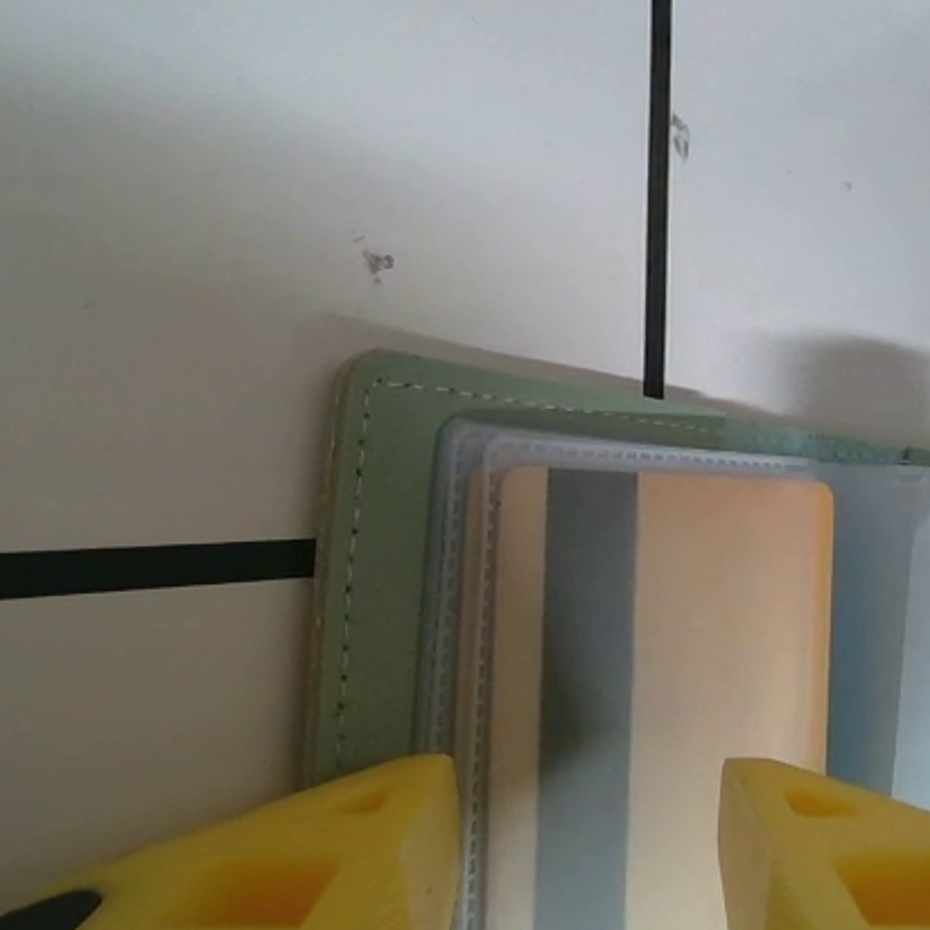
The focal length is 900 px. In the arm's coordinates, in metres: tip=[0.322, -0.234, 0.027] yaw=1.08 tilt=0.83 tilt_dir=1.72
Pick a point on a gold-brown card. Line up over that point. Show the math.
Gold-brown card: at (730, 648)
Where the gripper would land: (546, 779)
Offset right in the image ≈ 0.026 m
Offset up in the image ≈ 0.011 m
Image right, in the arm's axes = (cos(yaw), sin(yaw)) = (cos(1.08), sin(1.08)) = (0.471, 0.882)
Image up, in the arm's axes = (-sin(yaw), cos(yaw)) = (-0.882, 0.471)
Move = offset right × image right + offset up × image up = 0.026 × (0.471, 0.882) + 0.011 × (-0.882, 0.471) = (0.003, 0.028) m
Target = tip + move = (0.322, -0.234) + (0.003, 0.028) = (0.325, -0.206) m
Distance to move = √(0.003² + 0.028²) = 0.028 m
Lined up already (within 0.02 m)? 0.028 ≥ 0.02, so no
